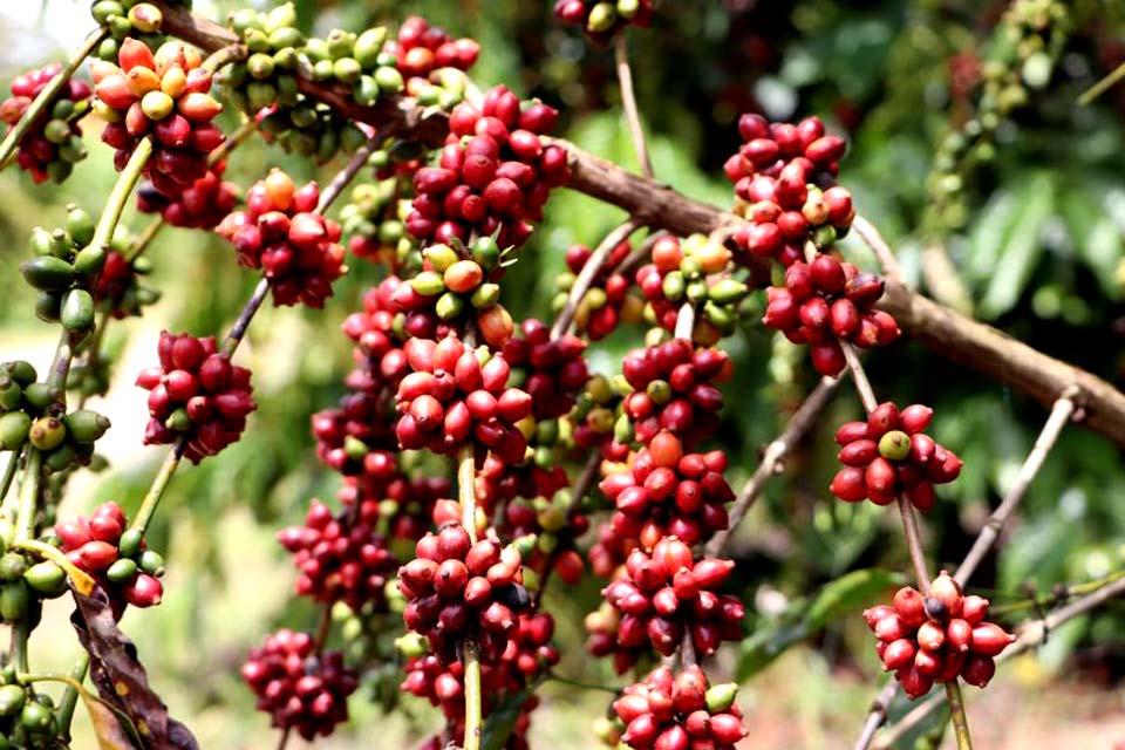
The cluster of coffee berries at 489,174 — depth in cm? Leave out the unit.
60.5

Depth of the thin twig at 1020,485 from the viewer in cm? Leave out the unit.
68.6

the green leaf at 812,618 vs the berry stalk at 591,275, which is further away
green leaf

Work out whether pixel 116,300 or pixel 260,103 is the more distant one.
pixel 116,300

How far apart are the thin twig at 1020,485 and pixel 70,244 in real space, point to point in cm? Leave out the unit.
35.5

